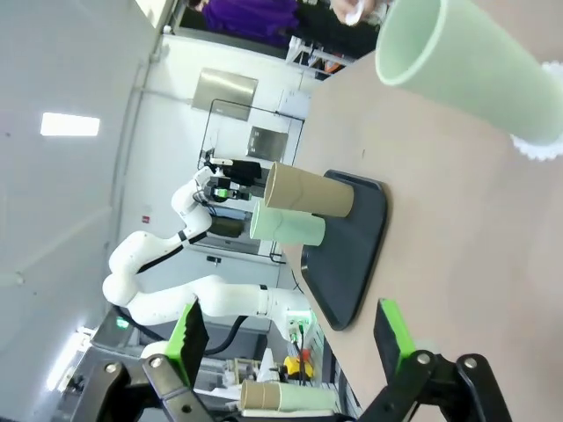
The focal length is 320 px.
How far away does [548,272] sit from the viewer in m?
0.19

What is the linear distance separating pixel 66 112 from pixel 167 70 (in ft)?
6.57

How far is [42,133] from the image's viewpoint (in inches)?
73.80

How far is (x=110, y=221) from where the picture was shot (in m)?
3.77

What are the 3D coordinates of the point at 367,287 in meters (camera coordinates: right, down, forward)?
(0.126, 0.105, 0.476)

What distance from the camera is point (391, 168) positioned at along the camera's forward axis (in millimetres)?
479

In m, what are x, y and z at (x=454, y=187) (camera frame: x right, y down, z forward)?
(0.190, -0.036, 0.324)

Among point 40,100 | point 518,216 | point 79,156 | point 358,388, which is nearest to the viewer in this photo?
point 518,216

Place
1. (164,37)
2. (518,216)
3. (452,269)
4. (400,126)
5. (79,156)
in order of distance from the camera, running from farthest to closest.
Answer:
(164,37) > (79,156) > (400,126) > (452,269) > (518,216)

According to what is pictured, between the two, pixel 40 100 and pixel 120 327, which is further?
pixel 120 327

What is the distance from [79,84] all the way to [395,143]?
111.47 inches

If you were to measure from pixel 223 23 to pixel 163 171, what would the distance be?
2455 mm

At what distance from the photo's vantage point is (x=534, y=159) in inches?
8.53

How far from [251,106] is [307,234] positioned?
3.76 metres

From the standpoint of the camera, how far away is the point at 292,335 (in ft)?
3.39

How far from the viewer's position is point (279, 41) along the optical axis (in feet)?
7.76

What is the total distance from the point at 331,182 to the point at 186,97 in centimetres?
393.6

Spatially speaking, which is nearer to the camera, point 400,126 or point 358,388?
point 358,388

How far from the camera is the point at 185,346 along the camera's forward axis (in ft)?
0.36

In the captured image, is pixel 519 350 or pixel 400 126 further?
pixel 400 126

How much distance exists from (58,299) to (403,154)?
339.4 cm

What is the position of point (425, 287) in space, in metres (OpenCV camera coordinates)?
(0.162, 0.079, 0.341)

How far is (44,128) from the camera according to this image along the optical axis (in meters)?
1.88
